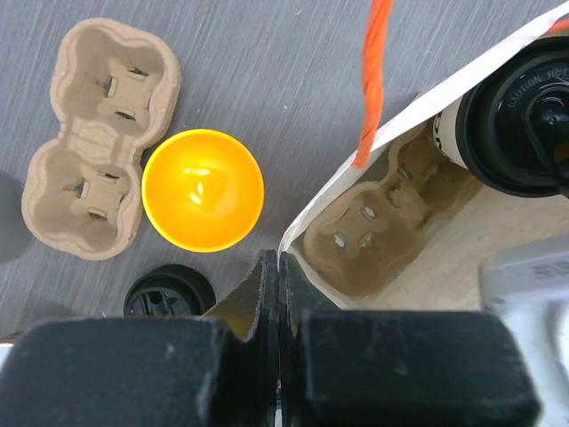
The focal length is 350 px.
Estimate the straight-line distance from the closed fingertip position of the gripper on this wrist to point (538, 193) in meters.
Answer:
0.17

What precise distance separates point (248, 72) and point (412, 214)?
8.71 inches

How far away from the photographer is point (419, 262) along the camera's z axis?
0.35 meters

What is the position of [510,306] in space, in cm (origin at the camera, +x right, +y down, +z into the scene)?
(4.5, 1.8, 7.0)

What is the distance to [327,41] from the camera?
0.36 meters

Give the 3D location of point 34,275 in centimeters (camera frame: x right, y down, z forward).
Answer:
(-28.0, 6.7, 38.4)

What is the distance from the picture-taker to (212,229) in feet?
1.12

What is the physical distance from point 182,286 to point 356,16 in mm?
328

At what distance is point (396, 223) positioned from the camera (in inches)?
13.83

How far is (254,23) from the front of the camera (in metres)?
0.35

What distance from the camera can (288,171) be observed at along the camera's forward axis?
14.73 inches

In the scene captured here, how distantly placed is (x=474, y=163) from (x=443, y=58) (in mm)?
203

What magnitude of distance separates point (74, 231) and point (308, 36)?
11.96 inches

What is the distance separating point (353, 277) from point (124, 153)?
0.25m

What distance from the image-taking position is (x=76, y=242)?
0.33 meters

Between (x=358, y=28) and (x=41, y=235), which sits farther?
(x=358, y=28)

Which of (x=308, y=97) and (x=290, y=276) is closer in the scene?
(x=290, y=276)

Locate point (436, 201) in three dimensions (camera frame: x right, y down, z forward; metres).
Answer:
(0.151, -0.014, 0.346)

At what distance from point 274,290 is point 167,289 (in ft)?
0.89

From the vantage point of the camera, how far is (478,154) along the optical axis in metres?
0.21

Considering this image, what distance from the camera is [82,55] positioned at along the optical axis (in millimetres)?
310

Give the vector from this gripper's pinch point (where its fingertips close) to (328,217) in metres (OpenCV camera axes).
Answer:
(0.047, -0.016, 0.208)

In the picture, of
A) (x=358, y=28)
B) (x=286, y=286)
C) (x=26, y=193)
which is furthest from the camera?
(x=358, y=28)

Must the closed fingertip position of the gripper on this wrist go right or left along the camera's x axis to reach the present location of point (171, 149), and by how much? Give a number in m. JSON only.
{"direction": "left", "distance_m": 0.101}

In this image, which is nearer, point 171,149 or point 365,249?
point 171,149

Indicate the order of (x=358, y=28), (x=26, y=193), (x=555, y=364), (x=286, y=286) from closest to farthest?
(x=555, y=364), (x=286, y=286), (x=26, y=193), (x=358, y=28)

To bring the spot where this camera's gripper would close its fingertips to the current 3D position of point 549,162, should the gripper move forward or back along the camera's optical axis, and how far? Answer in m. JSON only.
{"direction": "forward", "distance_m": 0.036}
